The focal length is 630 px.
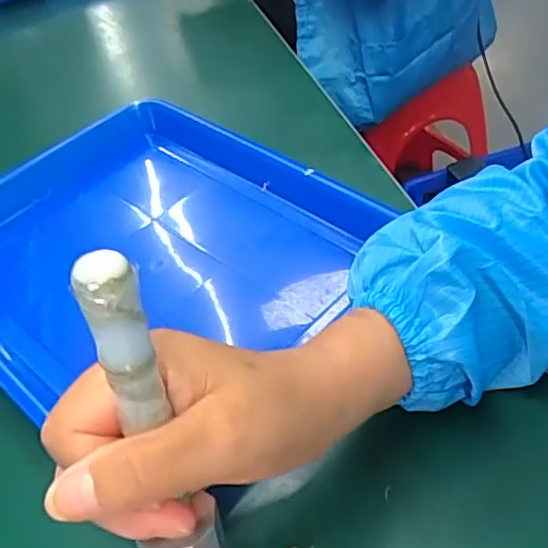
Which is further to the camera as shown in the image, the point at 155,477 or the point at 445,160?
the point at 445,160

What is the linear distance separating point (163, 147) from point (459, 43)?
658 millimetres

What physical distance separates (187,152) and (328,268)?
19.2cm

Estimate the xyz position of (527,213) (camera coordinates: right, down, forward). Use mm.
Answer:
(139, -34, 327)

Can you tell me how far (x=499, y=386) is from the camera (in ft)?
1.130

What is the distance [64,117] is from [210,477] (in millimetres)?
856

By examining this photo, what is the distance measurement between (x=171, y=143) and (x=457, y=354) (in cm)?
37.5

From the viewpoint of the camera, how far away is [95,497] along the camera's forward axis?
0.699ft

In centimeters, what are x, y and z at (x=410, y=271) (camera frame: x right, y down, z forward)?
(6.9, -0.2, 30.6)

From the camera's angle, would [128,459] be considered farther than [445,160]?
No

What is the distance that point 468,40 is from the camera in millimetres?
1049

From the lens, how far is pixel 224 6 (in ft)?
2.617

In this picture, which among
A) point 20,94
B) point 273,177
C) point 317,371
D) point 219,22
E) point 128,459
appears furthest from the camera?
point 20,94

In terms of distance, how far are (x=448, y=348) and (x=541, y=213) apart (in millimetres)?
100

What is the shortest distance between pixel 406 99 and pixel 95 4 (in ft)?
1.578

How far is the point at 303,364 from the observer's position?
0.266 meters

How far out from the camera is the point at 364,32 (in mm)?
938

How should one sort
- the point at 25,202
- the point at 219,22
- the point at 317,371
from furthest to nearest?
the point at 219,22
the point at 25,202
the point at 317,371

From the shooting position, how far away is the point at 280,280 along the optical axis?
0.470 metres

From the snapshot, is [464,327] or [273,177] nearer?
[464,327]

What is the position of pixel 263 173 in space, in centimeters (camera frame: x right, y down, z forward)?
(-0.6, -7.9, 49.9)

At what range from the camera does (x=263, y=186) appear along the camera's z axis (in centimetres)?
50.1

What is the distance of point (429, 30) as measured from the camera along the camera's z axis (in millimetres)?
943
